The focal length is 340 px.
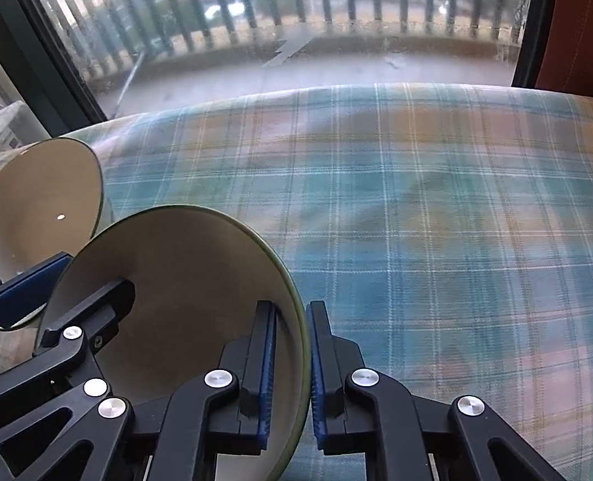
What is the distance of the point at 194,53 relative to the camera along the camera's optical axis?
42.0 centimetres

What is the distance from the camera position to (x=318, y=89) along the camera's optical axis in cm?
25.0

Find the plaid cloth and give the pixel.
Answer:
[486,234]

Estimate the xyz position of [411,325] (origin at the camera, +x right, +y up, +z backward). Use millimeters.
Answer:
(59, -44, -164)

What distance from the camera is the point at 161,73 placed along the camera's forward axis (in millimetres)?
451

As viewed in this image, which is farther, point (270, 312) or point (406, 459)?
point (270, 312)

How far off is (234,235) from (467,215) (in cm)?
14.2

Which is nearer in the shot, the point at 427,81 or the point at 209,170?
the point at 209,170

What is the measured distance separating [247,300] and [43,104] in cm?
54.5

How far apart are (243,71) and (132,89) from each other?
198mm

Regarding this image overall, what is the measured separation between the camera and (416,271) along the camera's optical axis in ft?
0.587

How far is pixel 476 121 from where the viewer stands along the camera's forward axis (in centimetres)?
21.8

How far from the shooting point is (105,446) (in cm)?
5.3

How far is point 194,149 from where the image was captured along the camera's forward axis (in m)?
0.251

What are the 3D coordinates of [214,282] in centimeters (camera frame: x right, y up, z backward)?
(-3.5, -1.8, -14.1)

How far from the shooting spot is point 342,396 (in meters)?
0.077

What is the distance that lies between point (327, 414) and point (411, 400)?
0.020 m

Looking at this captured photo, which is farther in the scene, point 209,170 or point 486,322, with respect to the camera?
point 209,170
